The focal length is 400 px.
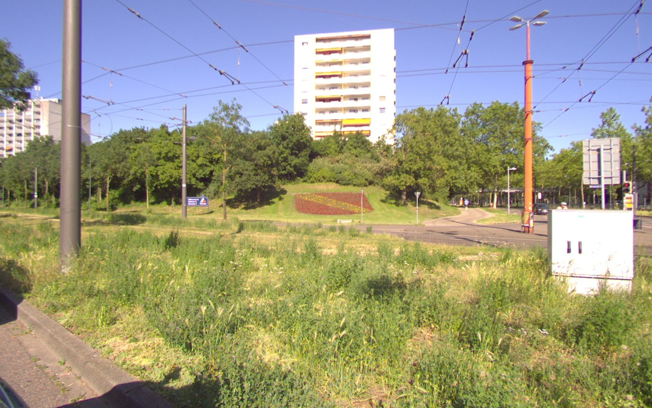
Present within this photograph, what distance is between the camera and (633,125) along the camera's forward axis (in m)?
47.1

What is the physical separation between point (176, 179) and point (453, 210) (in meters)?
38.4

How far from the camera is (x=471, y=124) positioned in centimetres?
7550

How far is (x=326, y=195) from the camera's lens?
164 ft

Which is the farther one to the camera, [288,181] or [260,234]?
[288,181]

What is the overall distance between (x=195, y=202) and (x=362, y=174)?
22.0 metres

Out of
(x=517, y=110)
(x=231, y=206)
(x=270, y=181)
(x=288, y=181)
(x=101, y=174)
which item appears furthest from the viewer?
(x=517, y=110)

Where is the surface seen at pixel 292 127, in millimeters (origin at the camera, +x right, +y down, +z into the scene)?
(-4449, -9905, 52109)

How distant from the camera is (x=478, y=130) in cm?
7212

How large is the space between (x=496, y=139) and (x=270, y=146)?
140ft

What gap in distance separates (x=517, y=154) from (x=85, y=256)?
71.5m

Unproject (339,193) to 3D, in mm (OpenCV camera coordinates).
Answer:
(1652, -1311, 51065)

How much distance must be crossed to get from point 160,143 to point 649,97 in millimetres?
60062

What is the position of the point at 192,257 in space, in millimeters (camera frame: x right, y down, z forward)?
(-2512, 966, 7372)

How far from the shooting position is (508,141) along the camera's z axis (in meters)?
67.7

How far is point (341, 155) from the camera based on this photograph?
189 ft

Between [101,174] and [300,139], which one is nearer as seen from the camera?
[101,174]

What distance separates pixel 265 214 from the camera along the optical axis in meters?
44.5

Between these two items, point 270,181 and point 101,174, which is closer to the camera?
point 101,174

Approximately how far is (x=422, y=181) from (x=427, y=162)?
7.59 ft

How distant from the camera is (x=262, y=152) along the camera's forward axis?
145ft

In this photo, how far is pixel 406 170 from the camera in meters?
44.1

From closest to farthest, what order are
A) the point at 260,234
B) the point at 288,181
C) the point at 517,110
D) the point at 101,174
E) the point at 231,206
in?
1. the point at 260,234
2. the point at 101,174
3. the point at 231,206
4. the point at 288,181
5. the point at 517,110
